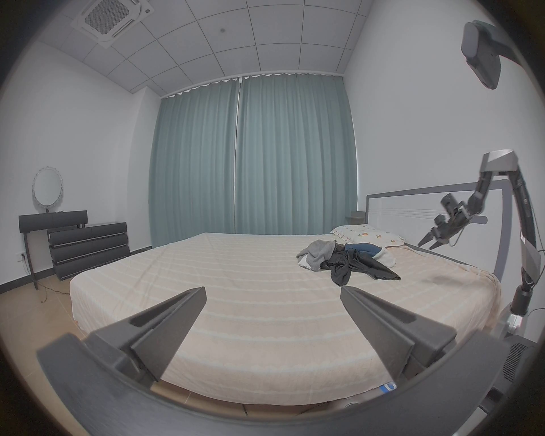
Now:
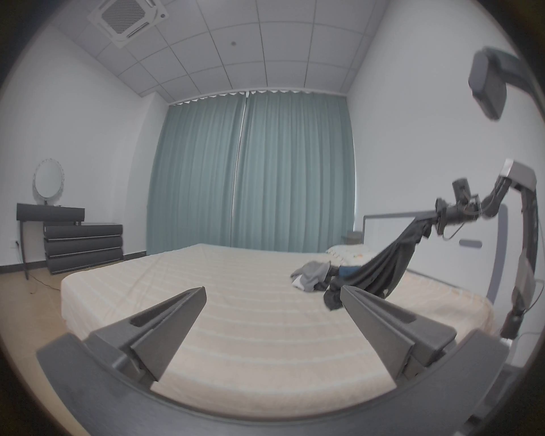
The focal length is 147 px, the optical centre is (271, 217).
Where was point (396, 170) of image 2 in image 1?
[397, 147]
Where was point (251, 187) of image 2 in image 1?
[251, 173]
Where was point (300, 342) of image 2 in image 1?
[310, 319]
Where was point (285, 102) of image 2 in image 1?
[280, 85]
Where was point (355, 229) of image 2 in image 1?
[359, 209]
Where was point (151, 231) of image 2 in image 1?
[155, 226]
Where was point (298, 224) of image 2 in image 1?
[301, 207]
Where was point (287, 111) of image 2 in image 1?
[283, 93]
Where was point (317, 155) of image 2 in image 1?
[316, 137]
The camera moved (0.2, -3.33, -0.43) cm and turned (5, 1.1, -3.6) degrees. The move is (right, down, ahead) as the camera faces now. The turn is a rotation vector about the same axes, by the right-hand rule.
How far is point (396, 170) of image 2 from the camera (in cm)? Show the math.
Same point in image 1: (397, 147)
Lens distortion: too large to triangulate
Estimated depth: about 103.6 cm
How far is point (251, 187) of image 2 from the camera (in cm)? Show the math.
Same point in image 1: (251, 173)
Lens distortion: small
With the camera's turn undone = (251, 173) rotated by (-5, -1.1, 3.6) degrees = (251, 185)
Shift in y = 185 - 187 = -2 px, too small to triangulate
Estimated depth: about 197.5 cm
